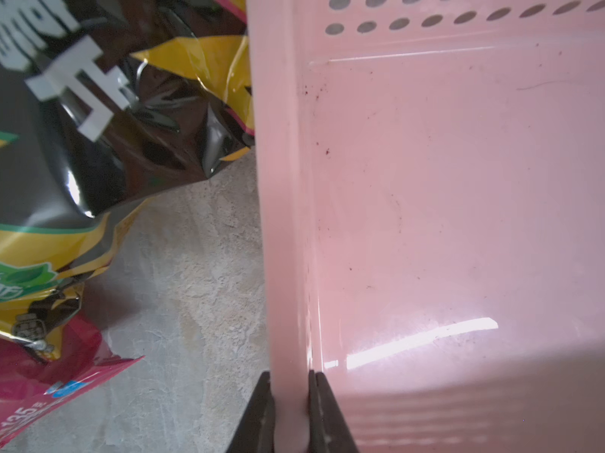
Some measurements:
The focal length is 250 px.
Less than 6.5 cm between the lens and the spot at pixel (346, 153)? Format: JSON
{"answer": false}
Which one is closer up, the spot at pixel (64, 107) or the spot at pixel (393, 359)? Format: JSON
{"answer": "spot at pixel (64, 107)"}
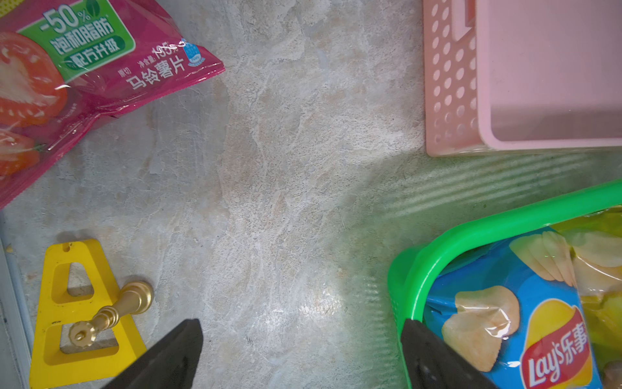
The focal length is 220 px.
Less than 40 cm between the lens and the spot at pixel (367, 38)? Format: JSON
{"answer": true}
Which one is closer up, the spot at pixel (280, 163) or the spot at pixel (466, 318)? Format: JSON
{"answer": "spot at pixel (466, 318)"}
